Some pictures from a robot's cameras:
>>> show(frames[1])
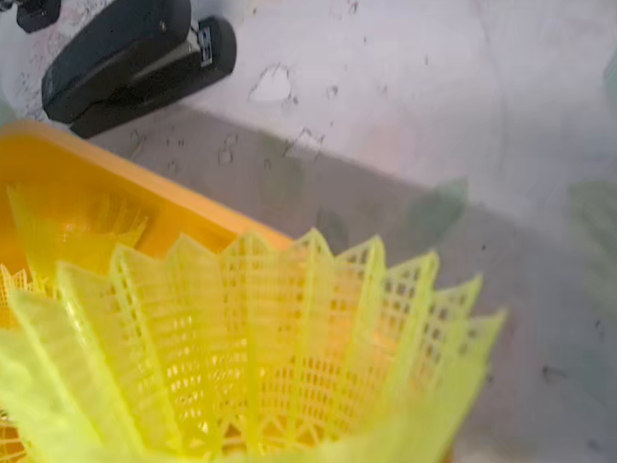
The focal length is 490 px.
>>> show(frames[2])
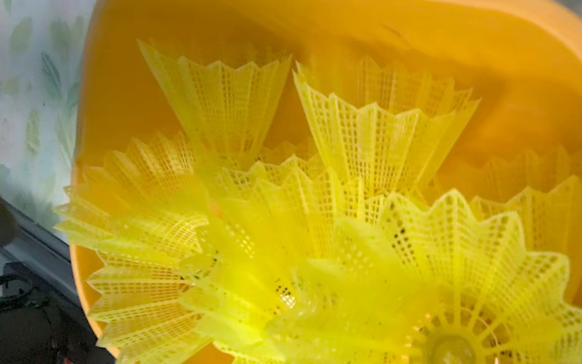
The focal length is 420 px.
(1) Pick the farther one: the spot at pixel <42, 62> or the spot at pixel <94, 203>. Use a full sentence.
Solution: Ranking the spot at pixel <42, 62> and the spot at pixel <94, 203> by depth, the farther comes out as the spot at pixel <42, 62>.
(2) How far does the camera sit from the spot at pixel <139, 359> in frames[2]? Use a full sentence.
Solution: The camera sees the spot at pixel <139, 359> in frames[2] at a depth of 7.2 inches.
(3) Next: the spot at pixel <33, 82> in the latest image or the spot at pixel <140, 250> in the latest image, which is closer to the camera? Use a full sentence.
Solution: The spot at pixel <33, 82> in the latest image and the spot at pixel <140, 250> in the latest image differ in depth, and the closer of them is the spot at pixel <140, 250> in the latest image.
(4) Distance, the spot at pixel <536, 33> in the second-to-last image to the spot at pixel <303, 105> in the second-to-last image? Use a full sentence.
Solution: The distance from the spot at pixel <536, 33> in the second-to-last image to the spot at pixel <303, 105> in the second-to-last image is 3.7 inches.
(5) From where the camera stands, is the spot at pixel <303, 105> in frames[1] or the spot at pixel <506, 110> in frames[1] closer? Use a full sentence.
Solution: Between the spot at pixel <303, 105> in frames[1] and the spot at pixel <506, 110> in frames[1], the one closer to the camera is the spot at pixel <506, 110> in frames[1].
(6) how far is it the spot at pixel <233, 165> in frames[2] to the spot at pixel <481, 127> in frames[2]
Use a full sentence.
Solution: A straight line from the spot at pixel <233, 165> in frames[2] to the spot at pixel <481, 127> in frames[2] would be 4.7 inches long.
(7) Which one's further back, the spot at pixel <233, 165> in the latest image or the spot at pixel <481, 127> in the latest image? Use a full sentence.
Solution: Comparing the spot at pixel <481, 127> in the latest image and the spot at pixel <233, 165> in the latest image, the more distant object is the spot at pixel <233, 165> in the latest image.
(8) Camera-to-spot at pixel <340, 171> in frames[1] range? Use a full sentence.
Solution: The spot at pixel <340, 171> in frames[1] has a depth from the camera of 8.7 inches.
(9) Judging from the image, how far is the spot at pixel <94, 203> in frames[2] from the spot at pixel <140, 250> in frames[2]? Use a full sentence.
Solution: The segment joining the spot at pixel <94, 203> in frames[2] and the spot at pixel <140, 250> in frames[2] has a length of 1.5 inches.
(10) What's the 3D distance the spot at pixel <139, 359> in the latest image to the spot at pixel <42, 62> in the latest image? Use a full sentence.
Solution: The spot at pixel <42, 62> in the latest image lies at a distance from the spot at pixel <139, 359> in the latest image of about 13.4 inches.
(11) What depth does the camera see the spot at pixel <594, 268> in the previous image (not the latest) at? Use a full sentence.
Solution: The camera is separated from the spot at pixel <594, 268> in the previous image (not the latest) by 7.2 inches.
